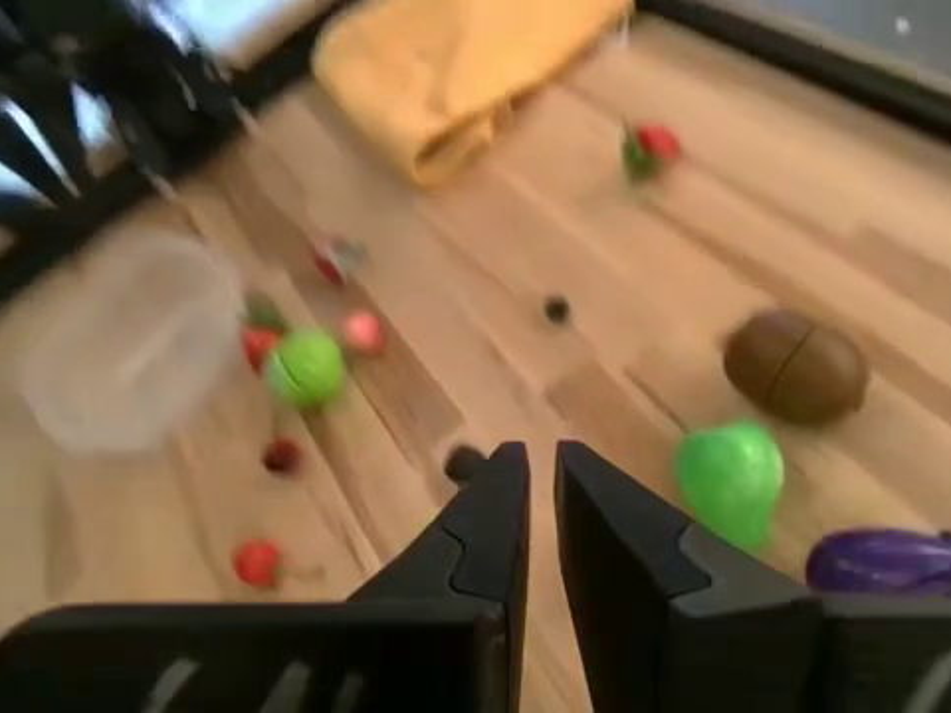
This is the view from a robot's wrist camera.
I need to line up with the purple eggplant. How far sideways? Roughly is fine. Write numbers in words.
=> Fifteen centimetres to the right.
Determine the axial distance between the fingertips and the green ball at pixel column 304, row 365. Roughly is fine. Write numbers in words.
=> Twenty-nine centimetres.
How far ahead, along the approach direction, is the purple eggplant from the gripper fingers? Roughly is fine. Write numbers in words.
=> Twelve centimetres.
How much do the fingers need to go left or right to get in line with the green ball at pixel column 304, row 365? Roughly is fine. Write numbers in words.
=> Thirteen centimetres to the left.
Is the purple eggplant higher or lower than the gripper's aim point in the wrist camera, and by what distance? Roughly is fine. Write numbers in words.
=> Eleven centimetres down.
